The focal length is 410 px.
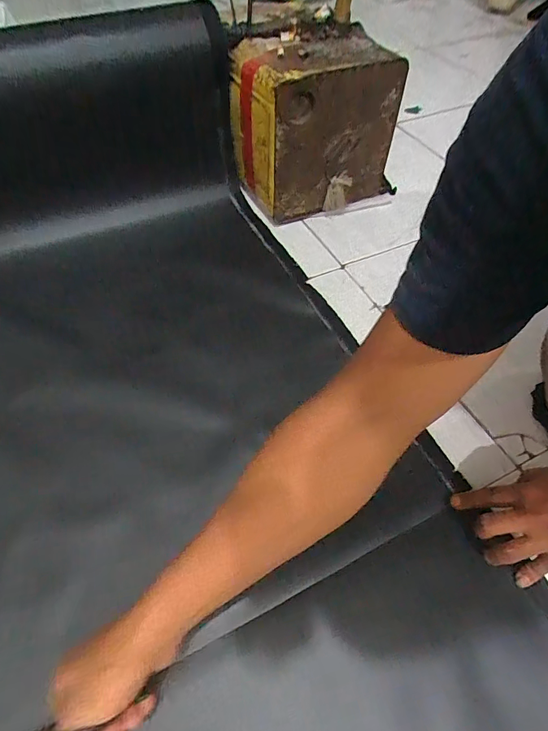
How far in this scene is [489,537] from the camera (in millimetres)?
409

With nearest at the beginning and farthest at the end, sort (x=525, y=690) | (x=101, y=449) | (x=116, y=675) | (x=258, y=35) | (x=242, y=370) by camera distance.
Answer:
(x=116, y=675) → (x=525, y=690) → (x=101, y=449) → (x=242, y=370) → (x=258, y=35)

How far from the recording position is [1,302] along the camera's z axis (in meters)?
0.64

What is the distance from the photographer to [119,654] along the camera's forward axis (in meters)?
0.30

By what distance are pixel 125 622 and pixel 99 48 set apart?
706 mm

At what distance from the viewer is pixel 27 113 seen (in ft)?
2.03

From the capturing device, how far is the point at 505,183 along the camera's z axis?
0.842 ft

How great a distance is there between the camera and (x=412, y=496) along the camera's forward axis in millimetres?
462

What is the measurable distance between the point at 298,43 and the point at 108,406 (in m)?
0.64

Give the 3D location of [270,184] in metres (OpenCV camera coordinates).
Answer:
(-0.006, -0.316, 0.711)

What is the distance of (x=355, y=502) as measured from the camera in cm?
34.0

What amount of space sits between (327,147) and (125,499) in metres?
0.61

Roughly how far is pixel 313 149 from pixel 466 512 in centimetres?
57.8

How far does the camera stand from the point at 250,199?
2.477 ft

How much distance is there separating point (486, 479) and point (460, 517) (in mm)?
62

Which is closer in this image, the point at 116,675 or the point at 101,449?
the point at 116,675

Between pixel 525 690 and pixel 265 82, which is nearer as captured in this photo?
pixel 525 690

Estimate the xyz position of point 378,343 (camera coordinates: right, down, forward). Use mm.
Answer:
(79, -16, 305)

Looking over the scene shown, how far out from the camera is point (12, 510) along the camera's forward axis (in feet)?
1.46

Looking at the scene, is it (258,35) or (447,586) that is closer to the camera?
(447,586)

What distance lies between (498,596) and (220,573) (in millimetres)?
304

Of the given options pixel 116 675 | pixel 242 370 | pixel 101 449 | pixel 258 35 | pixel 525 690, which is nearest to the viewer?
pixel 116 675

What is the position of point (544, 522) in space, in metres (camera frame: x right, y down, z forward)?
(0.247, 0.143, 0.371)
